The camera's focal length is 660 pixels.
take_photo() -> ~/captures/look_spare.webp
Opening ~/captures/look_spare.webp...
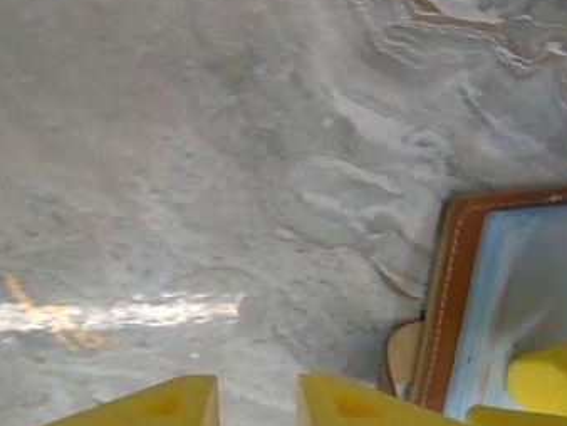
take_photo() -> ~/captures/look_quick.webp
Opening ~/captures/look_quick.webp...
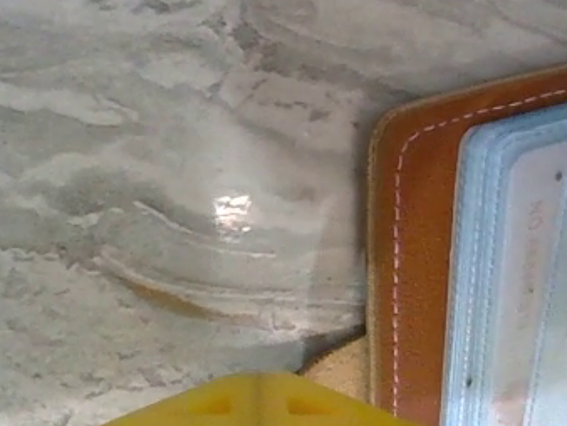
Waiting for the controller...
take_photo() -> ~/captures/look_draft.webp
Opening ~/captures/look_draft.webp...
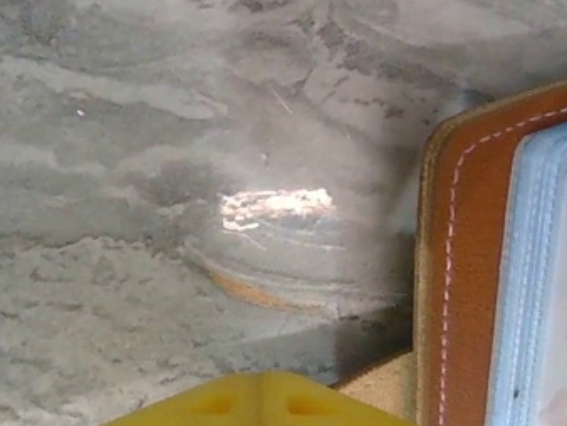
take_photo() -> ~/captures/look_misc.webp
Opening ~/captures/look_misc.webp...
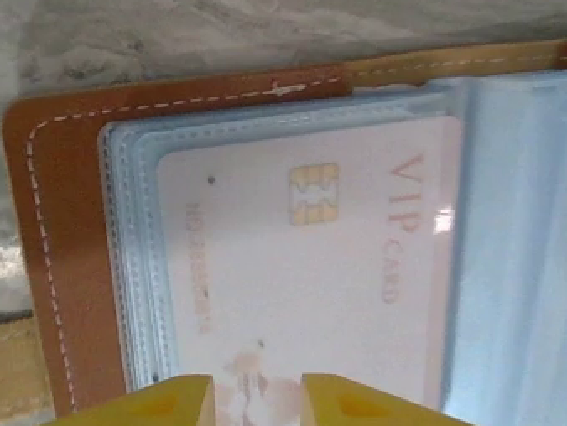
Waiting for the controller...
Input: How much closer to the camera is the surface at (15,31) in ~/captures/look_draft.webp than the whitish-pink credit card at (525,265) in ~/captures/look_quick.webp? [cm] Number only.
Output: 4.4
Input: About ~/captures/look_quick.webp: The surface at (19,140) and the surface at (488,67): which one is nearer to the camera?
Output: surface at (19,140)
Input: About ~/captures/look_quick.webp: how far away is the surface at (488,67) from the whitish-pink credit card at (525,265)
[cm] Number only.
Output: 3.5
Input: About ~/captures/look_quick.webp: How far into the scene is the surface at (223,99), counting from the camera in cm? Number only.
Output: 8.6
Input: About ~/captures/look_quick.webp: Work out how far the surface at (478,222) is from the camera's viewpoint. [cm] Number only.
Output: 10.6
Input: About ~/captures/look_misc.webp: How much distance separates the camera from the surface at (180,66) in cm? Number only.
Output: 10.8
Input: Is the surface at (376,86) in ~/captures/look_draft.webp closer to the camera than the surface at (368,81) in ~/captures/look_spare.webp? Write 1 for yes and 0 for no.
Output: 1
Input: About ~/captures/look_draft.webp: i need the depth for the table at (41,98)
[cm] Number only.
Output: 7.5
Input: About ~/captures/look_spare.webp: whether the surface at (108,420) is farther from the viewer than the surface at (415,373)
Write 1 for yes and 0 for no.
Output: 0
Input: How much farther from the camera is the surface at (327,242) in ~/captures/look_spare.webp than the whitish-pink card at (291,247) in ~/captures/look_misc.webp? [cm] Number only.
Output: 6.2
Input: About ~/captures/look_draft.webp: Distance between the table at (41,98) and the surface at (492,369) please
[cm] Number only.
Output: 8.7
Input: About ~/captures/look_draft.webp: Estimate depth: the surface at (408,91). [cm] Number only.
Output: 9.6
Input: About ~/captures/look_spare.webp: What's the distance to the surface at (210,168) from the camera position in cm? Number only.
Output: 15.3
